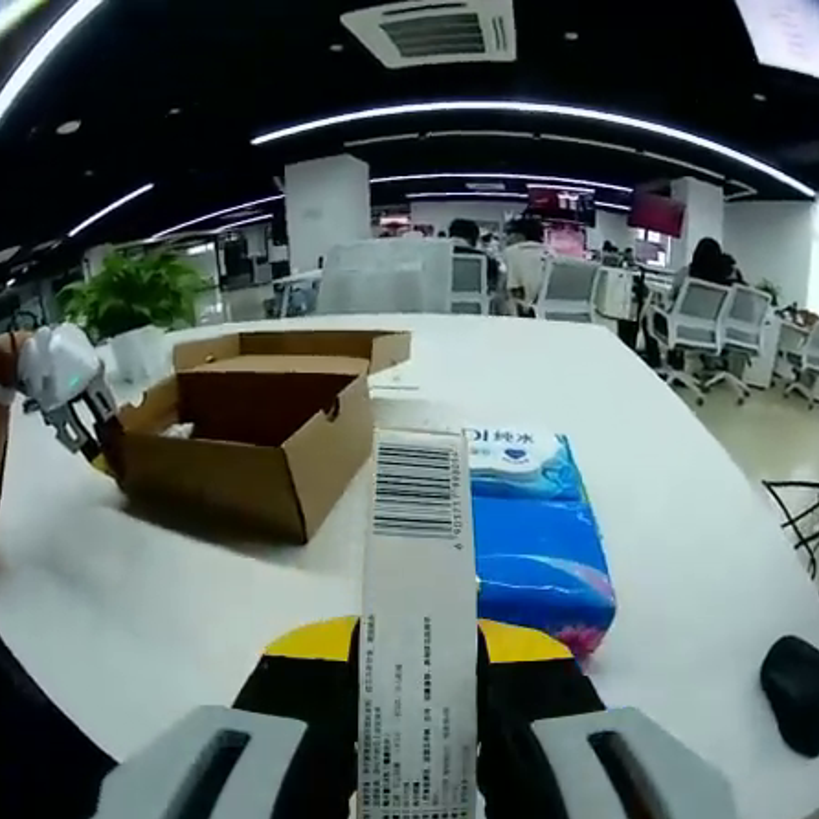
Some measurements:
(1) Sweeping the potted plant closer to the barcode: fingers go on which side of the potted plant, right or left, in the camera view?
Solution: left
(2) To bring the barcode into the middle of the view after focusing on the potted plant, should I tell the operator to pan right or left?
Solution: right
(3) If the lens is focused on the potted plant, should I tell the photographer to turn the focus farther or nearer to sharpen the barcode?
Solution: nearer
